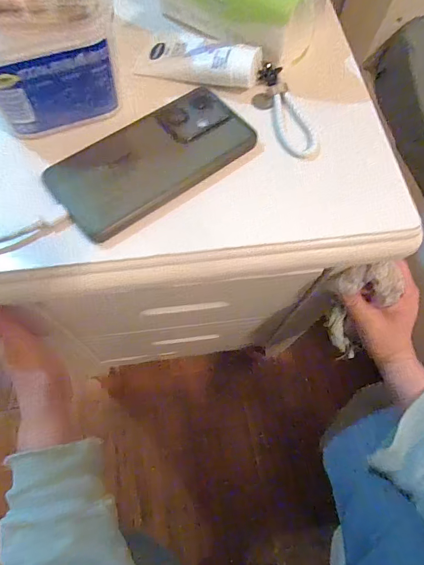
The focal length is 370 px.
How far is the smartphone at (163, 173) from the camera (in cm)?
29.9
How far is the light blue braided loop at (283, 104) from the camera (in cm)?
32.9
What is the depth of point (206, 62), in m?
0.327
